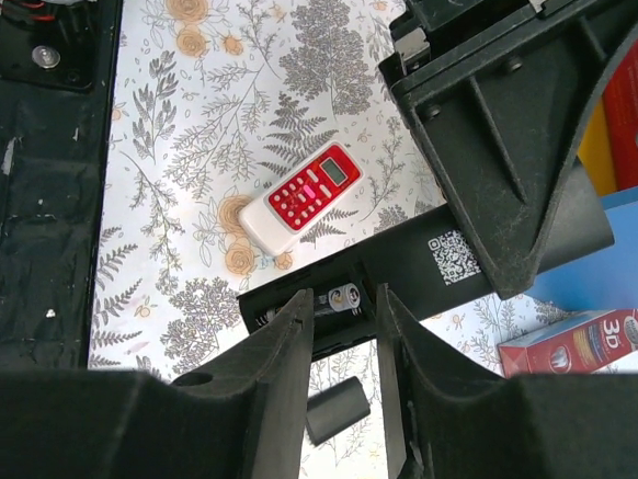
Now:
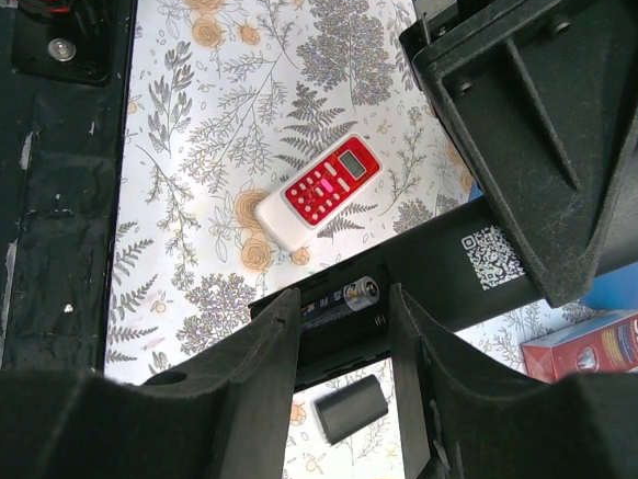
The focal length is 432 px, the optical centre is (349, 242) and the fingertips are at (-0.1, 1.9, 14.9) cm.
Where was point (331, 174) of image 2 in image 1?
[313, 181]
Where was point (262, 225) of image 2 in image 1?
[246, 230]
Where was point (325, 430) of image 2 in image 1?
[308, 431]
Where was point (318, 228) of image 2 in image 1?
[301, 233]
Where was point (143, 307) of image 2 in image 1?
[127, 311]
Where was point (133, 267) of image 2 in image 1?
[117, 272]
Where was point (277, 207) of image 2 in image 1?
[261, 213]
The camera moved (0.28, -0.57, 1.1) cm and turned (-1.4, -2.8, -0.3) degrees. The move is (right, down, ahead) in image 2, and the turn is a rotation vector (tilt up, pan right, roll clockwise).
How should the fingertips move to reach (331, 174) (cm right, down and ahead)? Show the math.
Match in image 1: (313, 181)
Lens distortion: small
Corrected for the turn = (313, 181) rotated by (1.4, 2.8, 0.3) degrees = (334, 170)
Parallax in y = 170 − 174 = -4 px, too small to triangulate
Depth by eye ≈ 40.2 cm
Right of the camera = (x − centre x) × depth ÷ focal length = (331 − 349) × 40.2 ÷ 432 = -1.7 cm
Down from the camera = (y − centre y) × depth ÷ focal length = (174 − 242) × 40.2 ÷ 432 = -6.3 cm
Offset = (right, down, depth) − fingertips = (-1.7, -6.3, 40.2) − (-0.1, 1.9, 14.9) = (-1.6, -8.2, 25.3) cm
Between the fingers? no
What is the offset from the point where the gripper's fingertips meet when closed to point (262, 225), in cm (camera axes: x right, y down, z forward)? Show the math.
Match in image 1: (246, 230)
Lens distortion: small
Corrected for the turn = (246, 230) rotated by (1.4, 2.8, 0.3) degrees = (268, 219)
Parallax in x = 268 − 262 = 6 px, too small to triangulate
Depth by eye ≈ 38.3 cm
Right of the camera = (x − centre x) × depth ÷ focal length = (262 − 349) × 38.3 ÷ 432 = -7.7 cm
Down from the camera = (y − centre y) × depth ÷ focal length = (225 − 242) × 38.3 ÷ 432 = -1.5 cm
Offset = (right, down, depth) − fingertips = (-7.7, -1.5, 38.3) − (-0.1, 1.9, 14.9) = (-7.6, -3.4, 23.4) cm
Between the fingers? no
